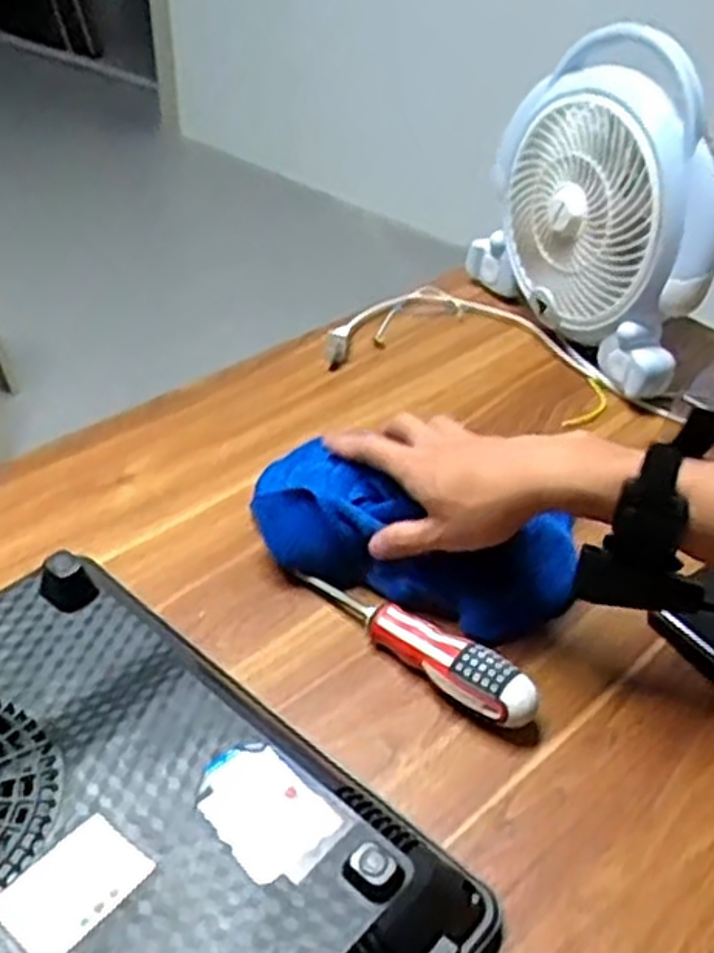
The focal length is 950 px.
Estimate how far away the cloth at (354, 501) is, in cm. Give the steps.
Opposite edges: (251, 495), (573, 593)
Real size ≈ 21.7 cm
Size in the image = √((573 − 251)² + (593 − 495)²) = 337 px
Distance from the camera = focal length × real size ÷ size in the image = 950 × 21.7 ÷ 337 = 61.2 cm
